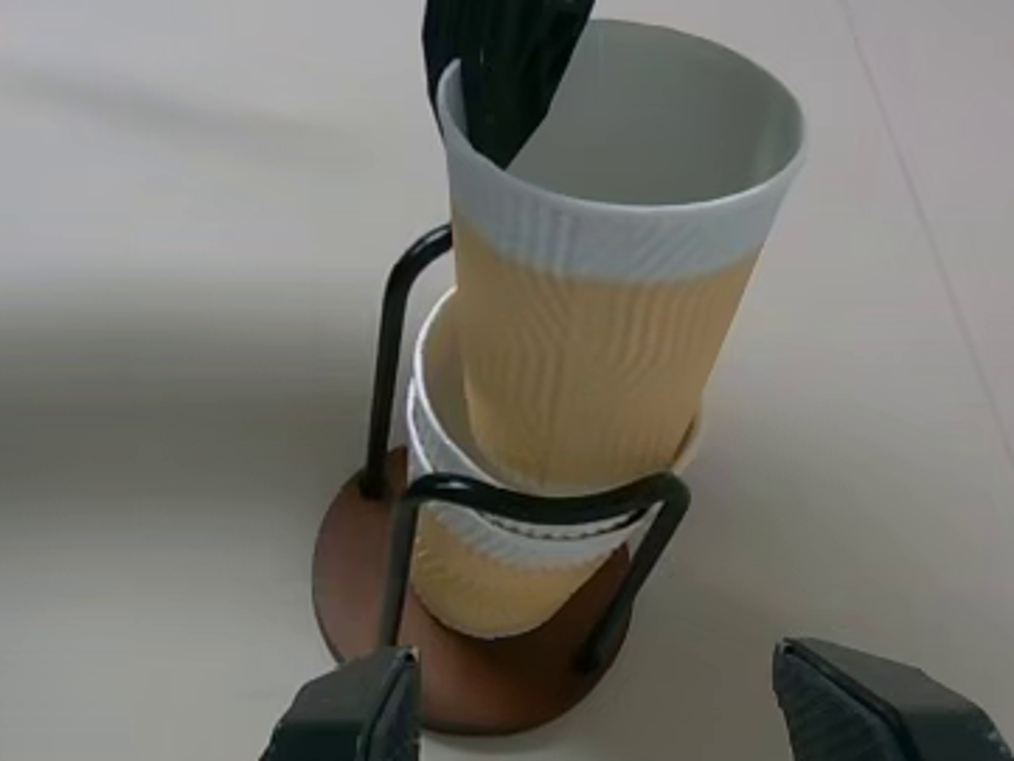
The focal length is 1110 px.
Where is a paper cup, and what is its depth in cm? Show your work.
Position in the image: (610, 251)
Edge pixels: (458, 268), (766, 240)
Size in the image = √((766 - 458)² + (268 - 240)²) = 309 px
Real size ≈ 6.1 cm
Distance = focal length × real size / size in the image = 1110 × 6.1 / 309 = 21.9 cm
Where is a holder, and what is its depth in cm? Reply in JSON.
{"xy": [509, 686], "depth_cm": 33.3}
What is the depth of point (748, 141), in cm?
21.7
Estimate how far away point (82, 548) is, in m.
0.342
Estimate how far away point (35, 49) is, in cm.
44.1
